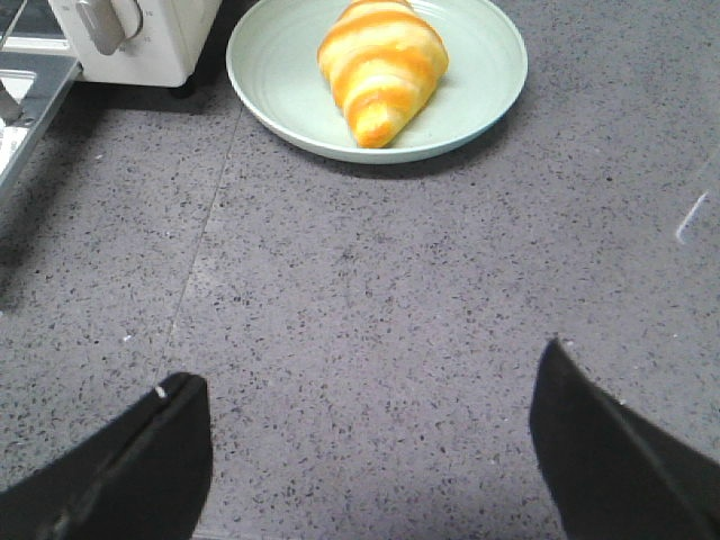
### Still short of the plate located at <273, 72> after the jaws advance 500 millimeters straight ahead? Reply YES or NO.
NO

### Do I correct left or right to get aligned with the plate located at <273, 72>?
left

